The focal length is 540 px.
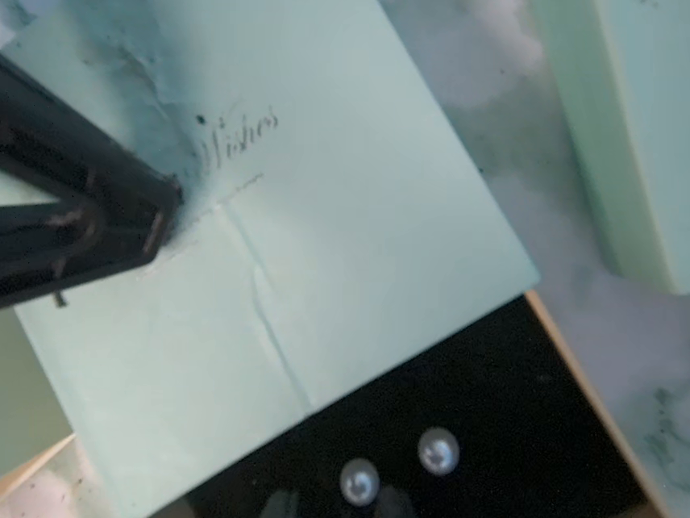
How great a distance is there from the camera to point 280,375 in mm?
102

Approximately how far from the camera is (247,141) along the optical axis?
0.10 m

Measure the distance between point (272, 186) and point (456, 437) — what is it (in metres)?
0.06

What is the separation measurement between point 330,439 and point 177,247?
0.05 metres

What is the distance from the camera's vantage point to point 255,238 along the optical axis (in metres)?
0.10

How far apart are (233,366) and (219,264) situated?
18mm

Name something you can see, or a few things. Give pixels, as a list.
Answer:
- drawer (523, 410)

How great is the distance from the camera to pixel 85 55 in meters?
0.10

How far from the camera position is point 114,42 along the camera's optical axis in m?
0.10

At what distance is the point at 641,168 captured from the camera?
0.296 ft

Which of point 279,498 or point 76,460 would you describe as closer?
point 279,498

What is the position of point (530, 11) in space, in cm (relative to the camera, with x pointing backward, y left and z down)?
(-12.4, -4.3, -5.4)

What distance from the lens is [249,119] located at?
99 mm

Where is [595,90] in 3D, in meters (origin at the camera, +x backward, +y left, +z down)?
(-0.100, -0.046, -0.029)

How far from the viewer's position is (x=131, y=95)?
0.10m

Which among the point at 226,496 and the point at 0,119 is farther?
the point at 226,496

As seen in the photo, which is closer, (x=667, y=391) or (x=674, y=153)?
(x=674, y=153)

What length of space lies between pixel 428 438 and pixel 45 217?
3.20 inches
